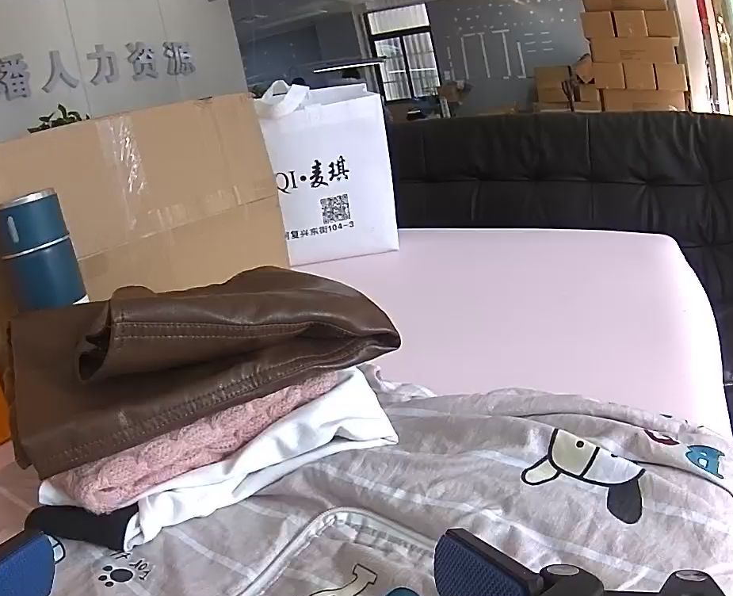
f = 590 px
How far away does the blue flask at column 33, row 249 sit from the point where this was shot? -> Its depth is about 44.5 cm.
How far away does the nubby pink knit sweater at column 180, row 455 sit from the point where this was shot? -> Its depth is about 33.7 cm.
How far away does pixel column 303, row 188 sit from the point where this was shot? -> Its depth is about 87.2 cm.
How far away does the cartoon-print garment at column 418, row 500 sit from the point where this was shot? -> Its depth is about 30.8 cm.
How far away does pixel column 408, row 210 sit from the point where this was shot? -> Its depth is about 199.2 cm.
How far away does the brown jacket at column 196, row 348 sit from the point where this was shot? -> Its depth is about 32.9 cm.
